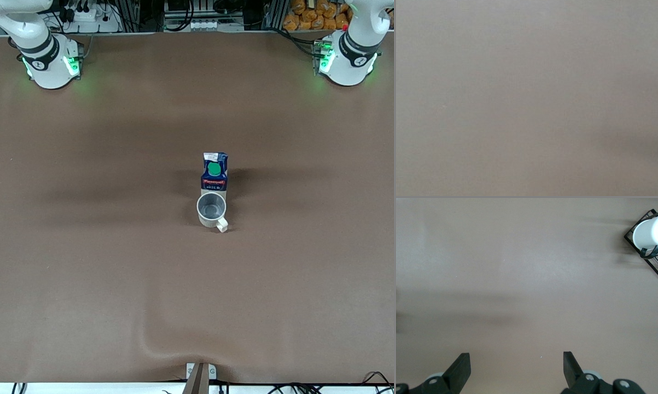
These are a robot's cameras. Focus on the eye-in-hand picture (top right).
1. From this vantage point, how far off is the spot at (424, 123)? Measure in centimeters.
The spot at (424, 123) sits about 66.0 cm away.
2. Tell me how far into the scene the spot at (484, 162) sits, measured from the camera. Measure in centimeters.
Close to 65.8 cm.
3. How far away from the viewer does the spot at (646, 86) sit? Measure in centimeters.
Somewhere near 58.2 cm.
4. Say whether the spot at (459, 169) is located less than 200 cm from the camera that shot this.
yep
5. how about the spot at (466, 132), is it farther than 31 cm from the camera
yep
